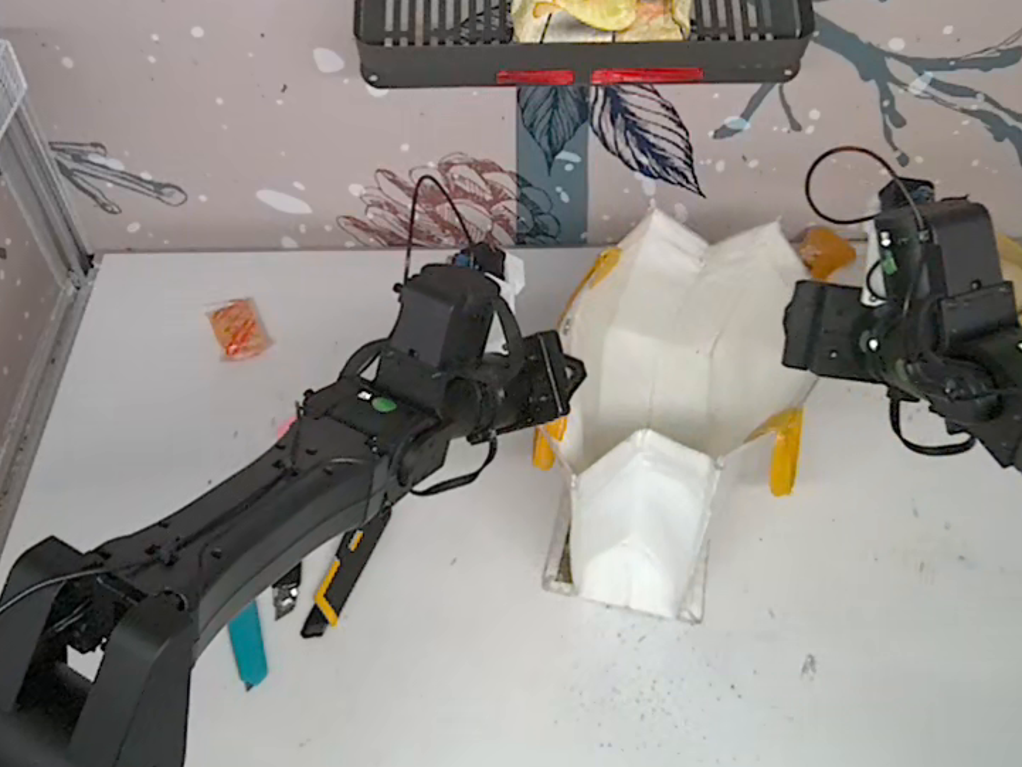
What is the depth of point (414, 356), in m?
0.680
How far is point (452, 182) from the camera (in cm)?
122.4
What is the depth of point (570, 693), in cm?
89.3
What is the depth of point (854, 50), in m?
1.106
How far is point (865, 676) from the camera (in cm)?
90.0
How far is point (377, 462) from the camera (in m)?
0.616
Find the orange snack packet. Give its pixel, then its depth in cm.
(240, 331), 113.4 cm
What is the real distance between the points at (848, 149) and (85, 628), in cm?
49.9
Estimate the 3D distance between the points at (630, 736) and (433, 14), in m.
0.664
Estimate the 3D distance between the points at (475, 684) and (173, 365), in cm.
50.1
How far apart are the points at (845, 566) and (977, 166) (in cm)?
54.5
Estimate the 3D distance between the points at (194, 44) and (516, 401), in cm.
57.9
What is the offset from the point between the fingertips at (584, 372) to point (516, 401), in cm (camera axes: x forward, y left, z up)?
-10.6, 5.8, -1.8
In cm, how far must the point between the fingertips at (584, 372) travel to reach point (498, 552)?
21.9
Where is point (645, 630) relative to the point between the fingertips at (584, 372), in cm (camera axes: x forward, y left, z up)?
5.6, -5.9, -23.3
